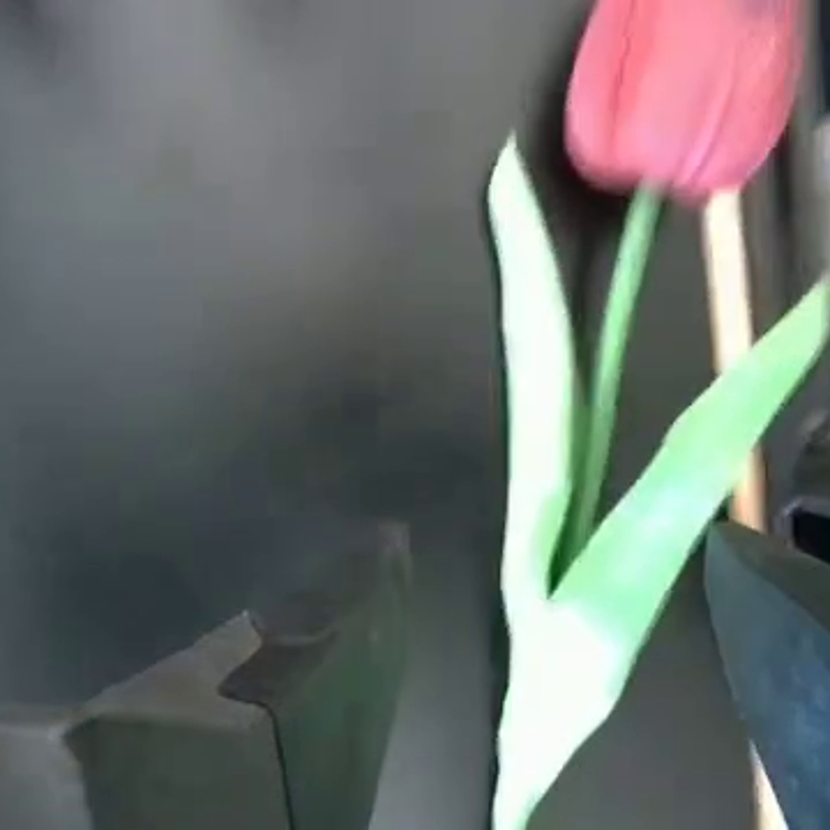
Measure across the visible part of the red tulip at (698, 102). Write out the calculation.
Physical span ≈ 3.8 cm
Edge pixels: (566, 102), (794, 102)
Span in pixels = 794 - 566 = 228 px
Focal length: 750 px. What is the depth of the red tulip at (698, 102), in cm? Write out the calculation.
Distance = focal length * physical span / span in pixels = 750 * 3.8 / 228 = 12.5 cm
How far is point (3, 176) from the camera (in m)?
0.107
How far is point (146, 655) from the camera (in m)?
0.117
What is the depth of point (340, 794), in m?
0.075
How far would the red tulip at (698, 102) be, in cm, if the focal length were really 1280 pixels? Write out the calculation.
Distance = focal length * physical span / span in pixels = 1280 * 3.8 / 228 = 21.3 cm
